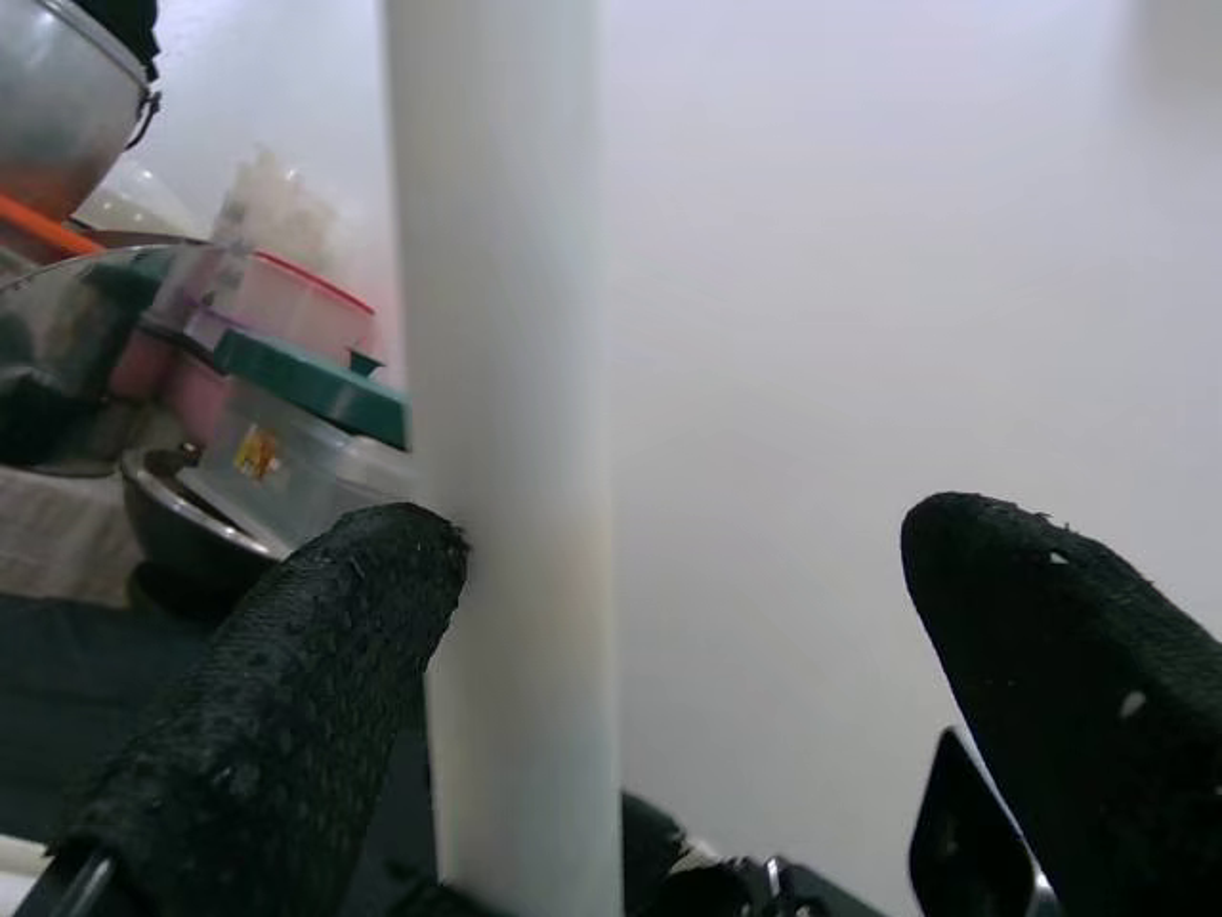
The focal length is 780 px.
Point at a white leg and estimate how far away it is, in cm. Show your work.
Location: (505, 478)
Edges: (416, 460), (608, 455)
Apparent span = √((608 - 416)² + (460 - 455)²) = 192 px
Real span ≈ 2.7 cm
Distance = focal length · real span / apparent span = 780 · 2.7 / 192 = 11.0 cm
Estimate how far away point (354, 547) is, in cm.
8.0
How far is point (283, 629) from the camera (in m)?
0.066
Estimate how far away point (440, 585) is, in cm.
8.9
